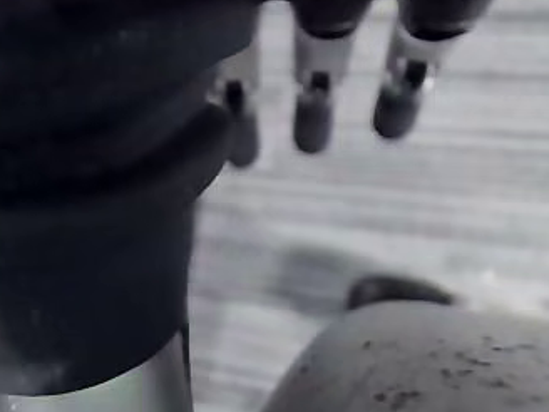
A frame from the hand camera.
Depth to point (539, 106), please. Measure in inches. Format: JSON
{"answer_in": 20.9}

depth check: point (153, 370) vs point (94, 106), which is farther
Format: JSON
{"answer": "point (153, 370)"}

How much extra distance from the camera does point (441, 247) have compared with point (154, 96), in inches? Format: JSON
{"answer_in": 19.5}

